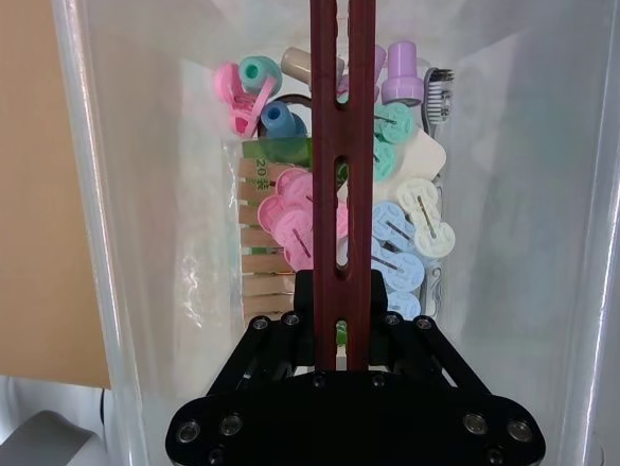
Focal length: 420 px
more remote of the spot at pixel (93, 404) and the spot at pixel (53, 200): the spot at pixel (93, 404)
the spot at pixel (278, 455) camera depth: 10.1 cm
Distance (the spot at pixel (93, 404), the spot at pixel (278, 455)): 70.2 cm
